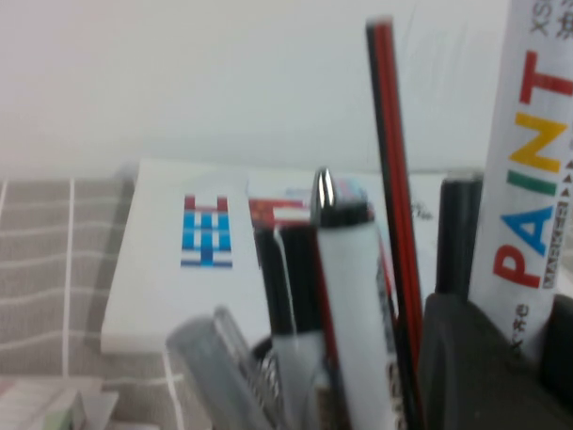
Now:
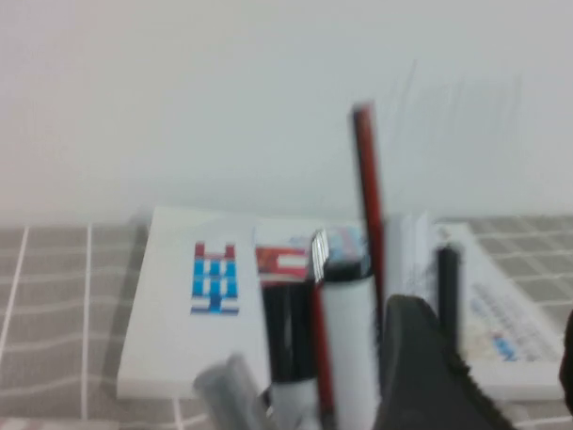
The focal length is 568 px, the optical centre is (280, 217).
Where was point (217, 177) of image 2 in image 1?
[207, 125]
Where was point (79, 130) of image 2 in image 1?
[56, 73]
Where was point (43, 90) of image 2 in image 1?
[15, 28]
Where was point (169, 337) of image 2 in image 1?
[158, 290]
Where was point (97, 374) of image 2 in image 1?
[80, 330]
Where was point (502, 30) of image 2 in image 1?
out of view
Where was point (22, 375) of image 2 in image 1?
out of view
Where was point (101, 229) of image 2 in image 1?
[84, 183]
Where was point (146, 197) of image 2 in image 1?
[131, 147]
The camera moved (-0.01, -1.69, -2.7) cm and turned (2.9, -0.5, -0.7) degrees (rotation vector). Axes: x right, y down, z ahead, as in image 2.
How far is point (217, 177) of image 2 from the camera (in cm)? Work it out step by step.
In image 1: (207, 125)
Lens distortion: small
Corrected for the turn = (207, 125) rotated by (-2.9, 0.5, 0.7) degrees = (213, 154)
Shift in y = 154 - 177 = -23 px
Pixels from centre = 154 - 217 = -63 px
Depth = (focal length × move down - pixels from centre × move ahead) / shift = (568 × (-1.69) - (-63) × (-2.7)) / (-23) = (-959.92 - 170.1) / (-23) = -1130.02 / (-23) = 49.1 cm
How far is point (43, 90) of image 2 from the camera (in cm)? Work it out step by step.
In image 1: (15, 28)
Lens distortion: small
Corrected for the turn = (15, 28) rotated by (-2.9, 0.5, 0.7) degrees = (27, 57)
Shift in y = 57 - 90 = -33 px
Pixels from centre = 57 - 217 = -160 px
Depth = (focal length × move down - pixels from centre × move ahead) / shift = (568 × (-1.69) - (-160) × (-2.7)) / (-33) = (-959.92 - 432) / (-33) = -1391.92 / (-33) = 42.2 cm
